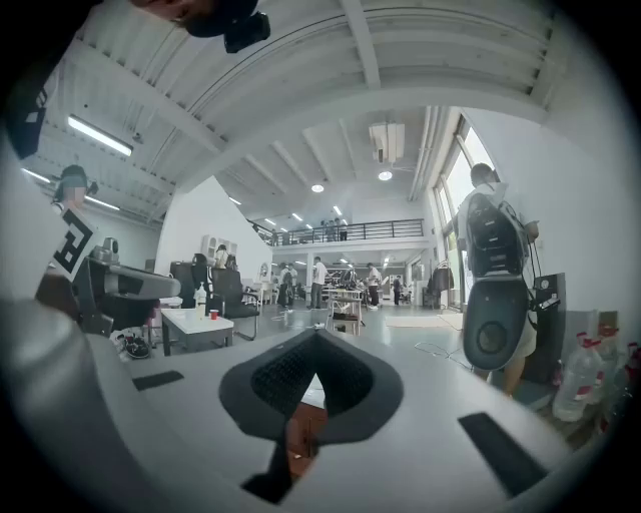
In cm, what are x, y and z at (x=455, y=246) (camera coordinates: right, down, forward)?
(412.6, -26.4, 369.7)

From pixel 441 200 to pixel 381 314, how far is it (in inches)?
173.99

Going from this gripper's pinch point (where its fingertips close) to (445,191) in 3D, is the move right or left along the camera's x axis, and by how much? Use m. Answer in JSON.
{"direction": "right", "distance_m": 3.879}

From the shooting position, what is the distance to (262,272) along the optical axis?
555.9 centimetres

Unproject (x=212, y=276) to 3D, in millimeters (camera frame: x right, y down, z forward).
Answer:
(-1508, 290, 1901)

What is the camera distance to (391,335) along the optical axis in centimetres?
230.4

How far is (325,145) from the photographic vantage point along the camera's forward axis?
5.07 m

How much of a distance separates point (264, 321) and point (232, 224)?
3202 millimetres

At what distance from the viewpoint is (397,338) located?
7.001 ft

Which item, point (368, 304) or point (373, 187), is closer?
point (368, 304)

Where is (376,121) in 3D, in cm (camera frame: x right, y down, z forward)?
(177.7, -416.7, 365.6)

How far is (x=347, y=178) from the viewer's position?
22.366 feet

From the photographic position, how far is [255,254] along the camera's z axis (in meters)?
5.30

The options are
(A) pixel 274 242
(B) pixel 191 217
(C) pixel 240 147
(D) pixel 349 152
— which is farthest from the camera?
(A) pixel 274 242

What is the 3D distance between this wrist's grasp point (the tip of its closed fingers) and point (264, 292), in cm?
580.4

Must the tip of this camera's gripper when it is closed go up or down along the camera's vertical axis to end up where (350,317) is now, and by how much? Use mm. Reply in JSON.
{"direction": "down", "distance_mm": 757}

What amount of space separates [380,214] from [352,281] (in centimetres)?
481.2

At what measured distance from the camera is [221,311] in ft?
5.09

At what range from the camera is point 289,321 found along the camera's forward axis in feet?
10.64

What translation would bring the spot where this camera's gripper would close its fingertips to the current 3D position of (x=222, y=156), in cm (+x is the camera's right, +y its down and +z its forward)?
(-126.8, -136.8, 150.7)

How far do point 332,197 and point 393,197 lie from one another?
9.639 feet

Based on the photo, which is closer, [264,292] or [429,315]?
[429,315]

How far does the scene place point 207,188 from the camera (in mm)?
3626

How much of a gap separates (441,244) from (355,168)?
14.943 feet

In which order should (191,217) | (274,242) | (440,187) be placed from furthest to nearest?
(274,242)
(440,187)
(191,217)

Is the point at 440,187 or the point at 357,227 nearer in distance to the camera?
the point at 440,187

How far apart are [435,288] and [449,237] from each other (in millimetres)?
1703
